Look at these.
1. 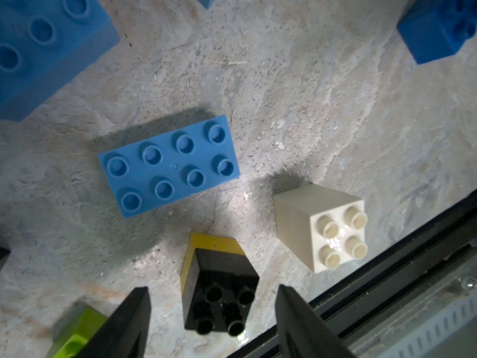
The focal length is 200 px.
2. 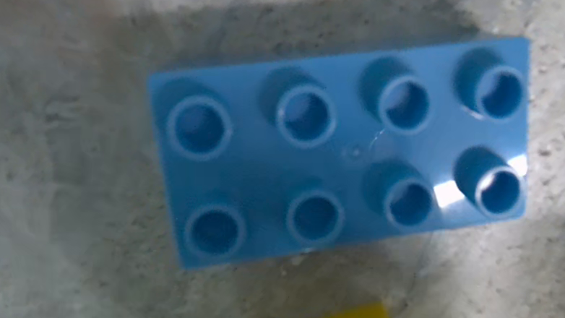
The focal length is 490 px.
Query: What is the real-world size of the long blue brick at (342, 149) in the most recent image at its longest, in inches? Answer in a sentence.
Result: I'd guess 2.5 inches.
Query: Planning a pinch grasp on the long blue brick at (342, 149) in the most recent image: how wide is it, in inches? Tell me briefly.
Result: About 1.2 inches.
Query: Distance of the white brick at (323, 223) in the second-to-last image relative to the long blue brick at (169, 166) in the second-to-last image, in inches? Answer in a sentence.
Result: They're about 3.2 inches apart.
